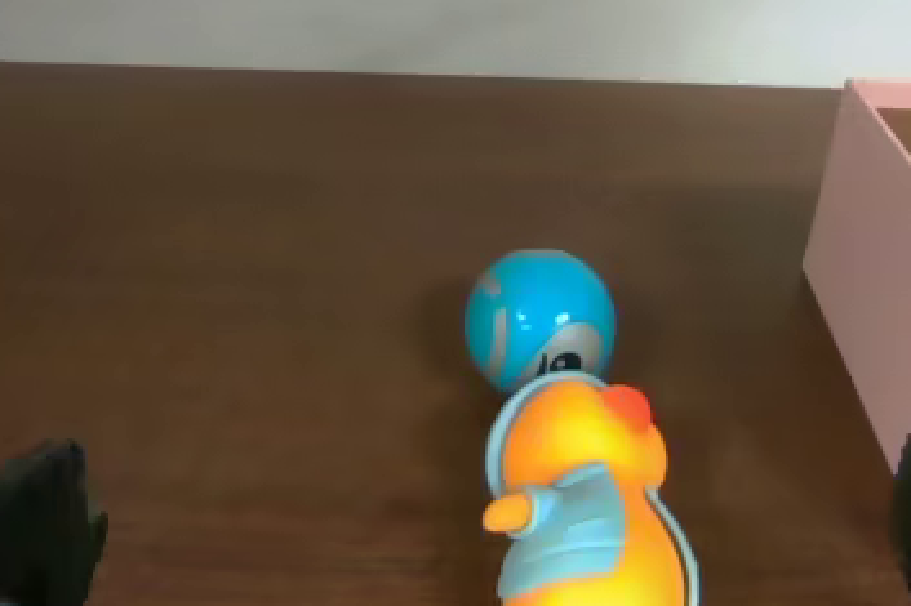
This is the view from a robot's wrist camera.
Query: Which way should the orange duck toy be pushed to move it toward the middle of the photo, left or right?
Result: left
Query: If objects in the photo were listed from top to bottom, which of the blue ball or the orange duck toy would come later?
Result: the orange duck toy
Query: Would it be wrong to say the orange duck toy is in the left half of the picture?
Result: yes
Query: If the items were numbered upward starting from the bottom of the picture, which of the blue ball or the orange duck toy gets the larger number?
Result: the blue ball
